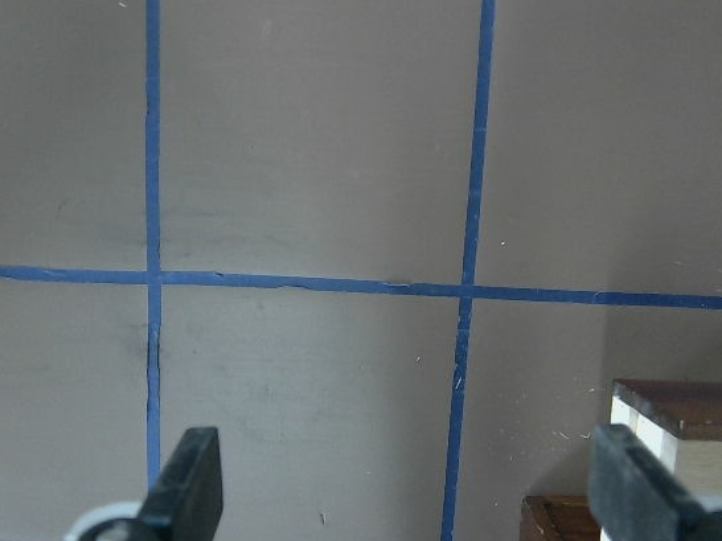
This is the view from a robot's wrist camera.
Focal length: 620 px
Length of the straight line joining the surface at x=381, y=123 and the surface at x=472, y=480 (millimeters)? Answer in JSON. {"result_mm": 290}
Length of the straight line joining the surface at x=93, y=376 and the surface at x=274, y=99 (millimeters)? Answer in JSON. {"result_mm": 257}
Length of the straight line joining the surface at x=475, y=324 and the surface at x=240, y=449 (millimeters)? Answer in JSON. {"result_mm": 211}
